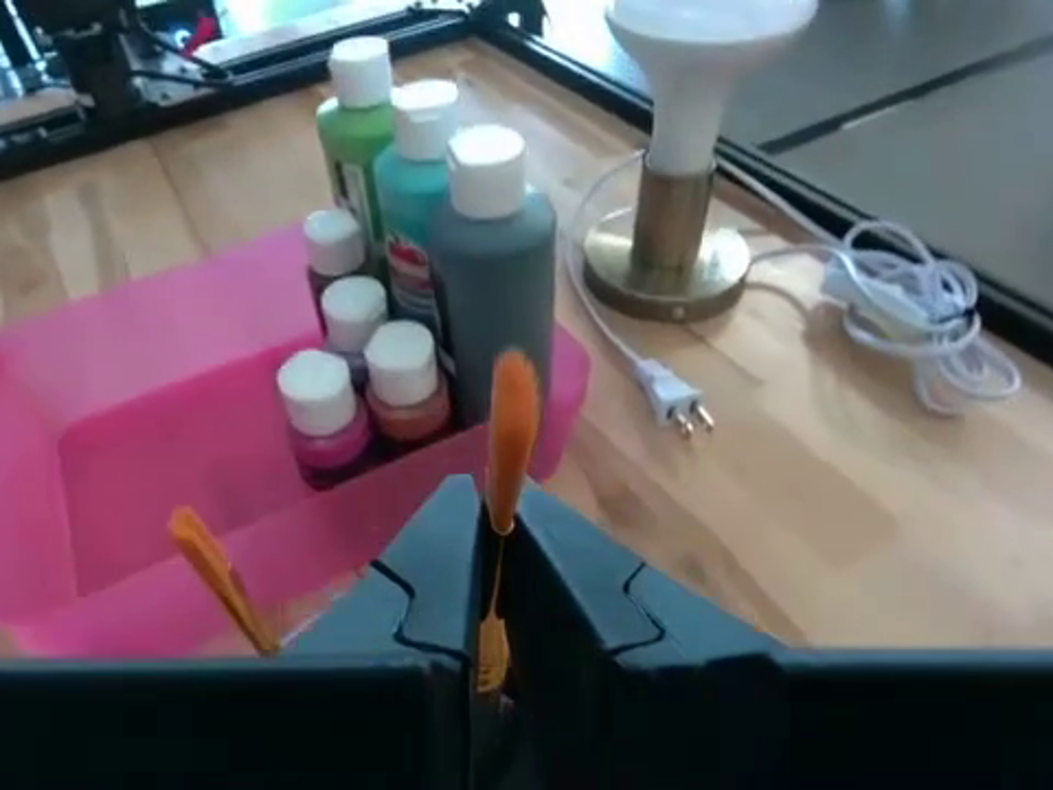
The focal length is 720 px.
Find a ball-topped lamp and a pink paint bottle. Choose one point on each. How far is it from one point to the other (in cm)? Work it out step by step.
Ball-topped lamp: at (665, 264), depth ≈ 42.0 cm
Pink paint bottle: at (330, 424), depth ≈ 26.8 cm
Gap in the image plane ≈ 19.5 cm
Depth gap = 42.0 − 26.8 = 15.2 cm
Distance = √(gap in the image plane² + depth gap²) = √(19.5² + 15.2²) = 24.7 cm
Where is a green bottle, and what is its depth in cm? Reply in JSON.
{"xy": [354, 113], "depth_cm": 32.3}
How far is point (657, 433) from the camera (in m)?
0.359
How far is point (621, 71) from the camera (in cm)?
62.2
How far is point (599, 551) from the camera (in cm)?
7.7
